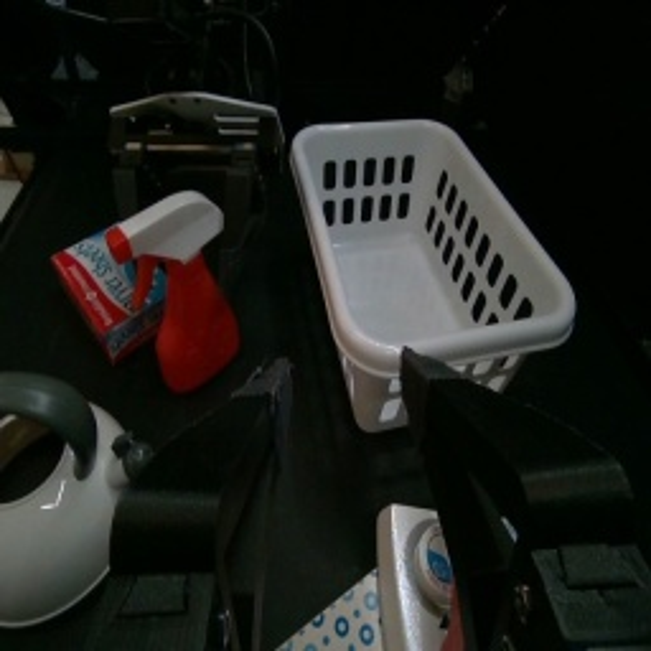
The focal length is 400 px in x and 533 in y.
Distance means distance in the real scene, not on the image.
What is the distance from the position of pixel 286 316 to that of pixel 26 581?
290mm

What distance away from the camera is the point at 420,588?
0.816 feet

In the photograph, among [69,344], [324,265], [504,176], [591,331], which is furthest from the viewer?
[504,176]

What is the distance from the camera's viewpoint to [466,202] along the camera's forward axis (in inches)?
18.39

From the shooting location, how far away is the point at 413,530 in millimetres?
271

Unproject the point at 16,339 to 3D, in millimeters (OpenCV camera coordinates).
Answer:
(-328, 13, 416)

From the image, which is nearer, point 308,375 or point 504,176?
point 308,375

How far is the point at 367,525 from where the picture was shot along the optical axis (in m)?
0.330

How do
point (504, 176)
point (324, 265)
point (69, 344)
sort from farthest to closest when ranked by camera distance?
point (504, 176) > point (69, 344) > point (324, 265)

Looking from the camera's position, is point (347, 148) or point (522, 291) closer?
point (522, 291)

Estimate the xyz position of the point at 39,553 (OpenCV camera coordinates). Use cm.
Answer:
(-18.5, 11.1, 25.4)

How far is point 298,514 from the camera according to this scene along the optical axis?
33.1 cm

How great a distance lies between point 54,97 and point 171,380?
596 mm

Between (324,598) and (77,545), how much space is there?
173mm

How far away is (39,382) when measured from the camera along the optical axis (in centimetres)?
24.3

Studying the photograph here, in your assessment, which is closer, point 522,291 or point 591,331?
point 522,291

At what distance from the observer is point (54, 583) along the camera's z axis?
0.260 m

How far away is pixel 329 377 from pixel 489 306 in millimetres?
187

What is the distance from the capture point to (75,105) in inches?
28.55

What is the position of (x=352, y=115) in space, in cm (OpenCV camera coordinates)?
(4.8, -30.5, 77.9)

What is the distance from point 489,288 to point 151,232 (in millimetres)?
341

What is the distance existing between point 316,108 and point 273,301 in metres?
0.431

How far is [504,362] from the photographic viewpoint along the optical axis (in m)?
0.371
